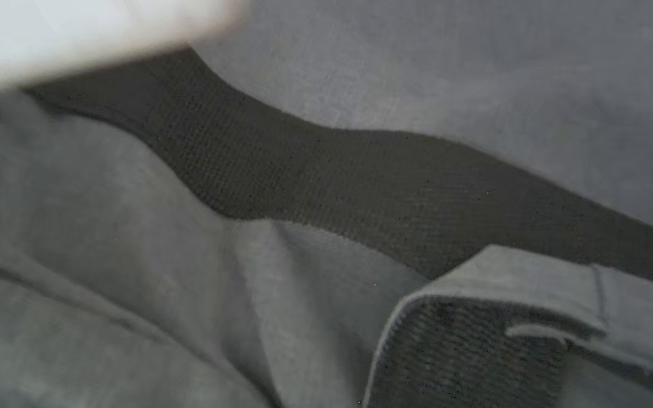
Depth of the spot at (189, 332) from the viewer?
Roughly 9.1 cm.

Checking: how far is the spot at (459, 386) from my camera right now?
9.3 cm from the camera.

Which is further off, the spot at (460, 86) or the spot at (645, 339)?
That's the spot at (460, 86).

